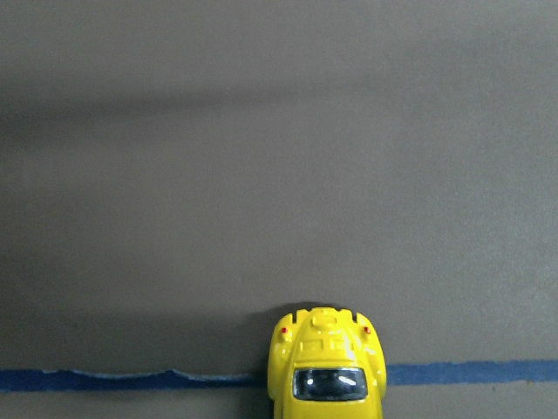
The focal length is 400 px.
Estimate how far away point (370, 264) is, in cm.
17.7
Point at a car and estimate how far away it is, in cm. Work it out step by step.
Location: (326, 364)
Opposite edges: (268, 363), (384, 363)
Span in the image = 384 - 268 = 116 px
True span: about 4.5 cm
Distance = focal length * true span / span in the image = 400 * 4.5 / 116 = 15.5 cm
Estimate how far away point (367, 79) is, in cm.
17.6
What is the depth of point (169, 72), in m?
0.18
